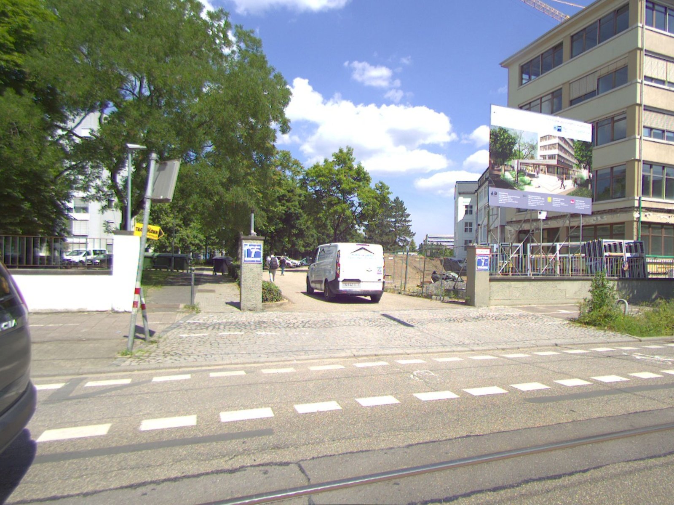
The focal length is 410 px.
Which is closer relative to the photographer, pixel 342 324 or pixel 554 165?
pixel 342 324

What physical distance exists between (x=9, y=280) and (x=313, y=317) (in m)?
8.36

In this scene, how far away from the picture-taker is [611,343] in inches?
322

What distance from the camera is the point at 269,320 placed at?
31.3 ft

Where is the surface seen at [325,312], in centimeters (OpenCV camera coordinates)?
(-29, 153, 1104)

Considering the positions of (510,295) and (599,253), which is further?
(599,253)

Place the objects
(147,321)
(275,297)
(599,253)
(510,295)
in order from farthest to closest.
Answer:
(599,253) > (510,295) > (275,297) > (147,321)

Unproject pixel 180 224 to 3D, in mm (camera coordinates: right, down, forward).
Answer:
(-18632, -3198, 50217)

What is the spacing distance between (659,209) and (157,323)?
115 feet

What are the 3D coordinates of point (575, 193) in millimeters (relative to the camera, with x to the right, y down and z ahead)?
(9391, -2229, 15950)

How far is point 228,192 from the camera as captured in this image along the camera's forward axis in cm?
1781

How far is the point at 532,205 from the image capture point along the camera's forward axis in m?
15.2

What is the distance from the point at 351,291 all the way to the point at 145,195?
822cm

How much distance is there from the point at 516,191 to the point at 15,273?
15.5 meters

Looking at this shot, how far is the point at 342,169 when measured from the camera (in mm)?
40278

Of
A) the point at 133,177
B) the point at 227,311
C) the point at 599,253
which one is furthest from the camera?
the point at 599,253

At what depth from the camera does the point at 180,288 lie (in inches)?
601

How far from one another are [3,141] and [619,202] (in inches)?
1418

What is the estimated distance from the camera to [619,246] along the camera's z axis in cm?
1768

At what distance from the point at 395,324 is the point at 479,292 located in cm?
518

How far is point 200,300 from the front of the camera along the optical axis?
1209 cm

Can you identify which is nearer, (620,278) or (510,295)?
(510,295)

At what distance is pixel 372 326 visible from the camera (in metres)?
9.67
